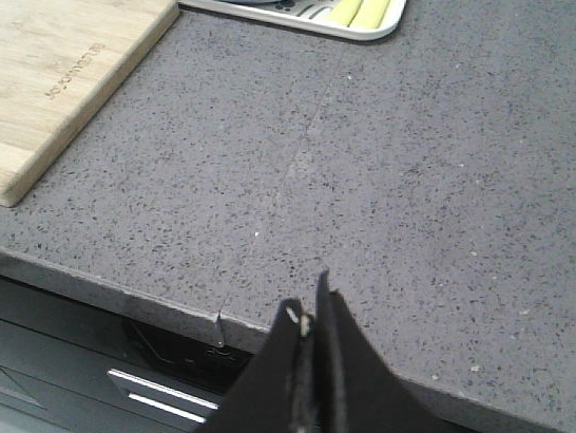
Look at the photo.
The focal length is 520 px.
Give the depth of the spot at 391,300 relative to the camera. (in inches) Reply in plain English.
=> The picture puts the spot at 391,300 at a depth of 11.7 inches.
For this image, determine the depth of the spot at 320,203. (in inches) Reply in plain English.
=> The depth of the spot at 320,203 is 13.3 inches.
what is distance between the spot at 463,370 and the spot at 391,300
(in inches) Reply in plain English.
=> The distance separating the spot at 463,370 and the spot at 391,300 is roughly 2.0 inches.
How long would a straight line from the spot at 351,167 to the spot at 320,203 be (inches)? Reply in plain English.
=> The spot at 320,203 lies at a distance from the spot at 351,167 of about 1.5 inches.
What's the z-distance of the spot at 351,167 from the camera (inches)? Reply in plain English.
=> The z-distance from the camera to the spot at 351,167 is 14.0 inches.
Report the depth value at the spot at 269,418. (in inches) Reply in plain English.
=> Judging by eye, the spot at 269,418 is 2.8 inches from the camera.
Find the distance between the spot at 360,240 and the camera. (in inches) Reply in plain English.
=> The z-distance from the camera to the spot at 360,240 is 12.7 inches.
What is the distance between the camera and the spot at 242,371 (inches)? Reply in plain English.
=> The depth of the spot at 242,371 is 15.8 inches.
